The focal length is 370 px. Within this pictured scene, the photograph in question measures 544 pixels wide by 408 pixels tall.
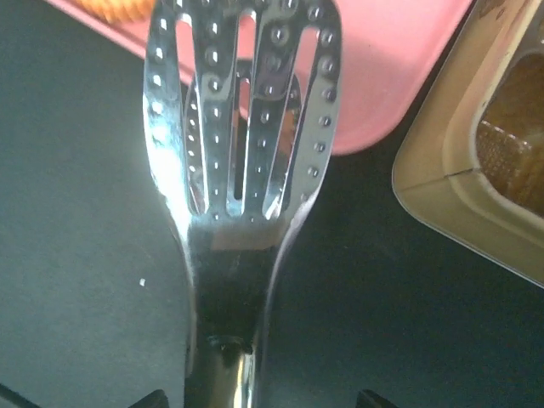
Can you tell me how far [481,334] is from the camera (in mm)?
152

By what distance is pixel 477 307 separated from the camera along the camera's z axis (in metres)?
0.153

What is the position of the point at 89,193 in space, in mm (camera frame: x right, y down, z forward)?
(-76, -4, 150)

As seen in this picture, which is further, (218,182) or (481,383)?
(481,383)

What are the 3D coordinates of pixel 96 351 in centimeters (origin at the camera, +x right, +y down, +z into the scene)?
(-7.1, 6.0, 14.5)

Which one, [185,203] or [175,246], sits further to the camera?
[175,246]

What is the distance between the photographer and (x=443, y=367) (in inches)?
5.92

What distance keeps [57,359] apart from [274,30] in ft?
0.489

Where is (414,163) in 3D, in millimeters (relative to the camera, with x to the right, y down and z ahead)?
(52, -15, 136)

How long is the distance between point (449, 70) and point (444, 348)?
110 mm

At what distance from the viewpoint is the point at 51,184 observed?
5.88 inches

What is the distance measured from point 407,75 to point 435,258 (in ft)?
0.251

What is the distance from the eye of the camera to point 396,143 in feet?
0.512

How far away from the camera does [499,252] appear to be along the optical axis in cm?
13.8

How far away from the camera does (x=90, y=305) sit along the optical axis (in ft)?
0.480

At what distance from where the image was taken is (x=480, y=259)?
0.505 feet

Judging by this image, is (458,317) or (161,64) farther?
(458,317)

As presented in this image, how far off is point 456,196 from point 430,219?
1.37 inches

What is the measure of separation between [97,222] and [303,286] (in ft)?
0.291

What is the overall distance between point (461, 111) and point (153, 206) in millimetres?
115

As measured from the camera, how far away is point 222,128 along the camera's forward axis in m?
0.077
